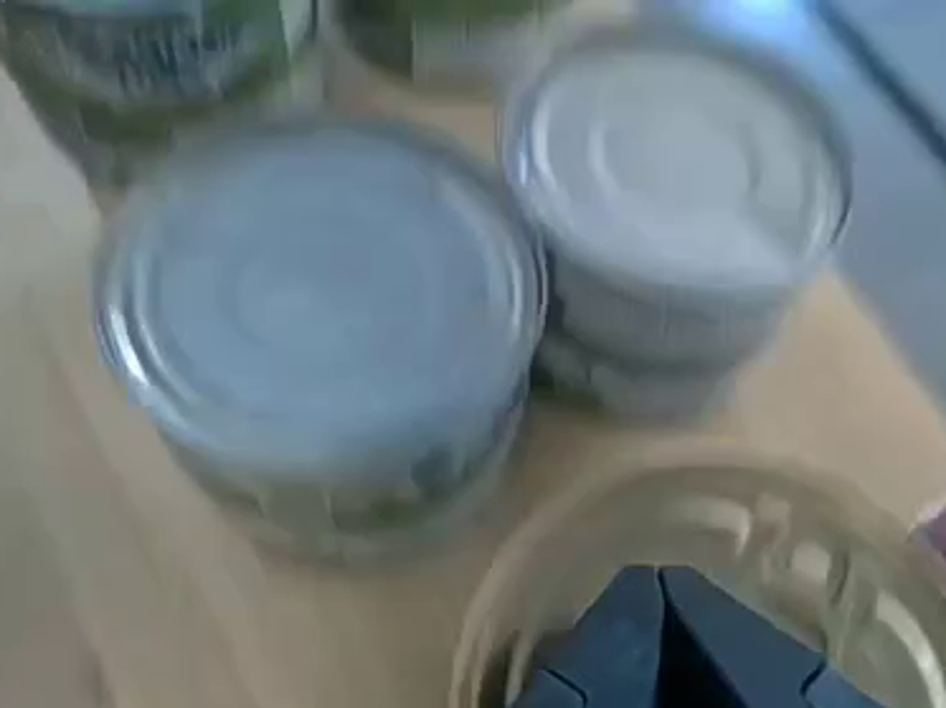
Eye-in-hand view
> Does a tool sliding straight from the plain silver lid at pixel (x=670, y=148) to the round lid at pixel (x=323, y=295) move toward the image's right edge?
no
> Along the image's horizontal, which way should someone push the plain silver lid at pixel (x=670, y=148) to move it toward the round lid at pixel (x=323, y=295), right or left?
left
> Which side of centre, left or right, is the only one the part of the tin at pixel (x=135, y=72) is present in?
left
